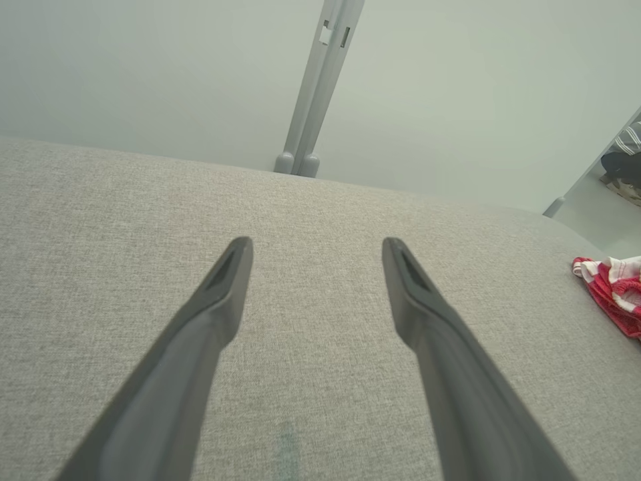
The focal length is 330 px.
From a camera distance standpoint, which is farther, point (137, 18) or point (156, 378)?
point (137, 18)

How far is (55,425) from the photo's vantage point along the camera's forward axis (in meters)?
0.13

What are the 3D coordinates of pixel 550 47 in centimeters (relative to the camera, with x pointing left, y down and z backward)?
(-50.8, -42.5, -70.2)

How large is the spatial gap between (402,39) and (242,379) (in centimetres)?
65.4

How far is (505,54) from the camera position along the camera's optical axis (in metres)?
0.68

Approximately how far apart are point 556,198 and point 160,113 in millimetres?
1190

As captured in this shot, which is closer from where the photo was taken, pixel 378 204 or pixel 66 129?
pixel 378 204

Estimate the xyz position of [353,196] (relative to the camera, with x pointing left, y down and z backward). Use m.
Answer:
(-0.038, -0.050, -0.372)

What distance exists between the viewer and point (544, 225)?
0.52 metres

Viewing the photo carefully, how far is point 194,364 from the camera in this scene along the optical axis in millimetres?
68

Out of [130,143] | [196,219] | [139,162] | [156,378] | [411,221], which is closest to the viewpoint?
[156,378]

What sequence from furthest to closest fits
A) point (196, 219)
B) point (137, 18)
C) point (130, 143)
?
point (130, 143) → point (137, 18) → point (196, 219)

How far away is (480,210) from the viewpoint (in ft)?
1.54

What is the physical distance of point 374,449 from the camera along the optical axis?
17.0 centimetres

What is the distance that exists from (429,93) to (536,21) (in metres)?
0.26

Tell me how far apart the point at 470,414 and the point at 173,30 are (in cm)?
59.2

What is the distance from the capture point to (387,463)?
16.7cm

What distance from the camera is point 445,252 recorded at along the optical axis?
1.101ft

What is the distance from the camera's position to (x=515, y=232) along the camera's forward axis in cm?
44.8

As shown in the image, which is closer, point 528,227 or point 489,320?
point 489,320

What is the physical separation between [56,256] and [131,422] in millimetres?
182

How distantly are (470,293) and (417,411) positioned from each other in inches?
5.47

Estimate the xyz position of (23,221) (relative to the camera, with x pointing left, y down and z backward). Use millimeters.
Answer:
(190, -12, -195)
